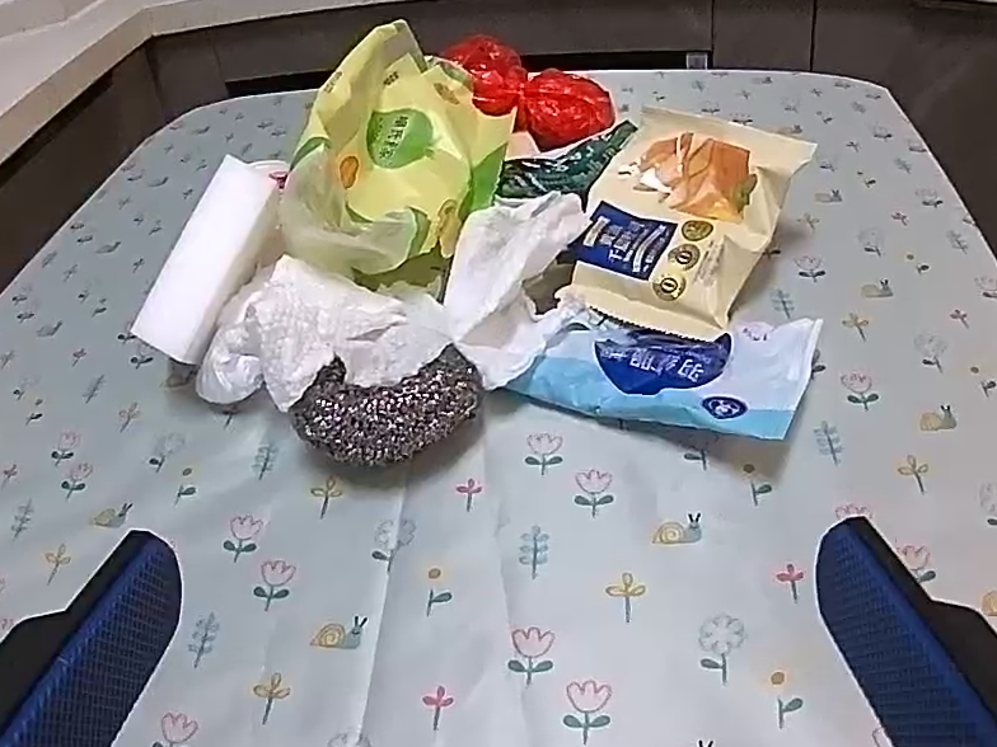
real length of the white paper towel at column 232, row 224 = 103 millimetres
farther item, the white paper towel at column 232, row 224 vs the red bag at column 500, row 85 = the red bag
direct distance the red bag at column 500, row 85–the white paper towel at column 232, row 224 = 246 millimetres
